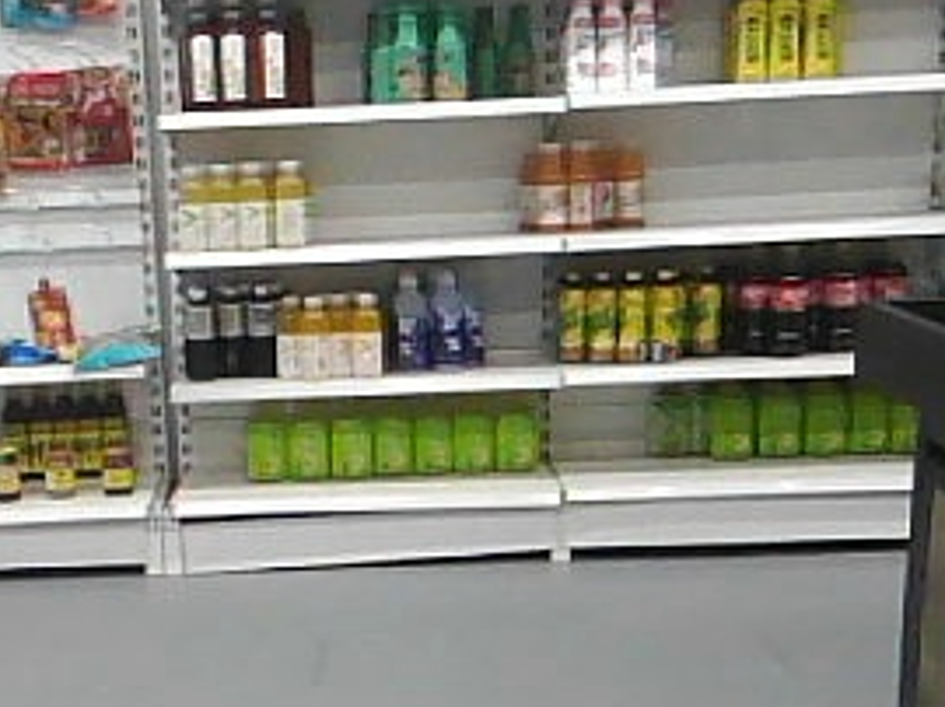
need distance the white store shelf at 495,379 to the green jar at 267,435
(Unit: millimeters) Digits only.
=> 542
